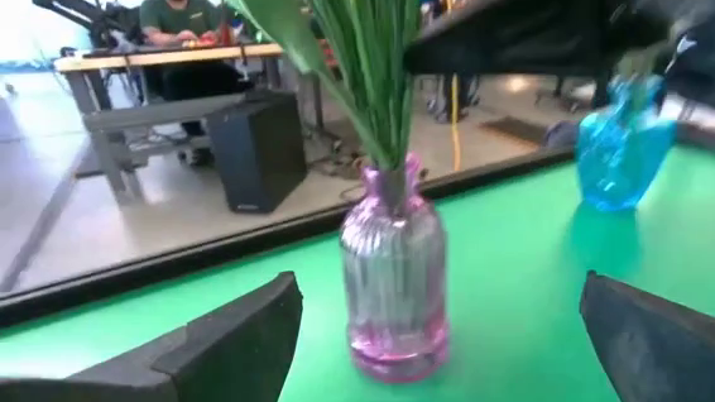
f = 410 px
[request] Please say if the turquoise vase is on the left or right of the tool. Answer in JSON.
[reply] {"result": "right"}
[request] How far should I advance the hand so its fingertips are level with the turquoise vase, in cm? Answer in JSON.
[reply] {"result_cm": 28.6}
